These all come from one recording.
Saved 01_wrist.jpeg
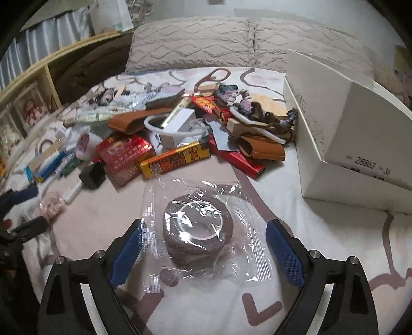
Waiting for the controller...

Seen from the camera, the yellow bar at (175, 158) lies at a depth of 166mm.
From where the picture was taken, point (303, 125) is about 147mm away.
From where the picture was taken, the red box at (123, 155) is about 161mm away.
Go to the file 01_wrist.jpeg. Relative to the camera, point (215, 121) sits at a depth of 196mm.
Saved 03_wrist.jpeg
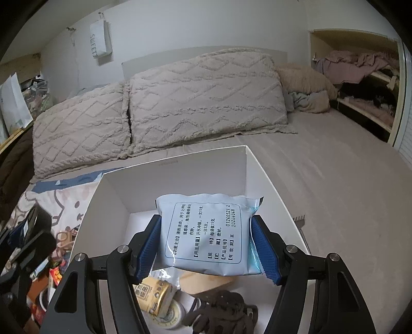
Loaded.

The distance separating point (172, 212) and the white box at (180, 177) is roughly 162mm.
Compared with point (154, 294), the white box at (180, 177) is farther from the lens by 119mm.
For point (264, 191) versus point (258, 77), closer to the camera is point (264, 191).
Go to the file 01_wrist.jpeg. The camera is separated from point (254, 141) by 150mm.
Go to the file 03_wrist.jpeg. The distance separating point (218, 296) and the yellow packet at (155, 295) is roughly 78mm.
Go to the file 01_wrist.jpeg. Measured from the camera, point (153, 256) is 105mm away.
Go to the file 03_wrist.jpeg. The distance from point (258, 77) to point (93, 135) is 720mm.
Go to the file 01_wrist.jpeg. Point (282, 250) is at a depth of 82mm.
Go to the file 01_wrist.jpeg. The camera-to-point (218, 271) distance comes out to 95mm.
